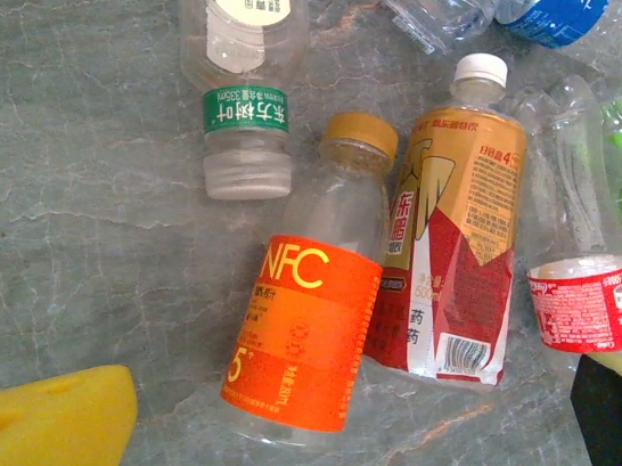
A person stands across from the camera looking straight at it. To that person, is the orange-labelled bottle seen at column 301, row 336 on the right or left side of the gold-and-red bottle seen at column 455, row 256? Answer: right
Taking image rows numbered from the top, is the row of the gold-and-red bottle seen at column 455, row 256 minus the row of the orange-labelled bottle seen at column 301, row 336 negative or positive? Answer: negative
